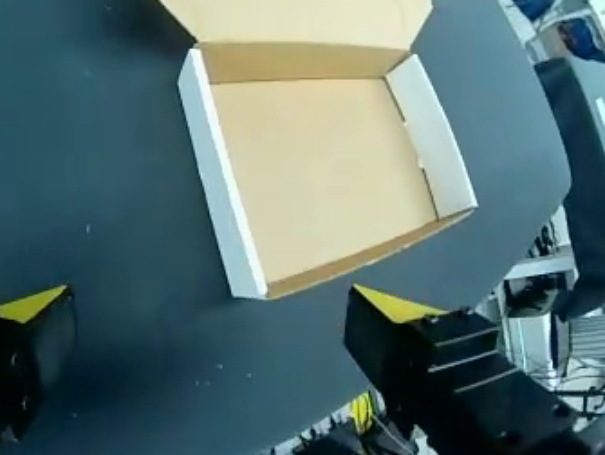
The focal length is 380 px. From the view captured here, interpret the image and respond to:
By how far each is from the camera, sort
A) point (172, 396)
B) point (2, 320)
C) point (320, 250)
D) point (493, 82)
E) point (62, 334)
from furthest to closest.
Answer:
point (493, 82)
point (320, 250)
point (172, 396)
point (62, 334)
point (2, 320)

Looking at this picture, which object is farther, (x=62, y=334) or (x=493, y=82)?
(x=493, y=82)

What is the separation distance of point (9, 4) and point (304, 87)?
22.6 cm

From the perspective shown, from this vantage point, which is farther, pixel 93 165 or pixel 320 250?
pixel 320 250

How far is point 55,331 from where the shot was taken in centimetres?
8.5

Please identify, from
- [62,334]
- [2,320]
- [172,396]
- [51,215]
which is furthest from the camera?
[172,396]

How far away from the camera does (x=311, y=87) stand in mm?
278

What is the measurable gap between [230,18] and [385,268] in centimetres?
20.6

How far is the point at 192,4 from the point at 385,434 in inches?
50.59

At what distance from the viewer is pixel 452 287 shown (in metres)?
0.33

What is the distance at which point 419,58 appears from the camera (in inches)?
14.37

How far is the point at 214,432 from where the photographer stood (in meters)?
0.20

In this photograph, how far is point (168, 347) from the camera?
0.20 m

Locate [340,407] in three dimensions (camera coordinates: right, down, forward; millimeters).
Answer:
(33, 128, 251)

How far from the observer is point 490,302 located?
1608 mm

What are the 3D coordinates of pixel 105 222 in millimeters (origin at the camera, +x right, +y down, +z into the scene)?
(-106, 0, 188)

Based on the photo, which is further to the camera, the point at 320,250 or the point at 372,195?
the point at 372,195

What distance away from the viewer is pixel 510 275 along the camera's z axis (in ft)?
4.30

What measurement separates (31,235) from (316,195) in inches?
7.19

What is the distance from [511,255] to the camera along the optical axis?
1.304 ft

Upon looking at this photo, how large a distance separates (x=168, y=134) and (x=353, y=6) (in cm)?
16.8

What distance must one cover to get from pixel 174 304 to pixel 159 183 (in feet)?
0.23

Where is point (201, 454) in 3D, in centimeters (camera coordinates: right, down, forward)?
(-5.1, 14.1, 19.7)
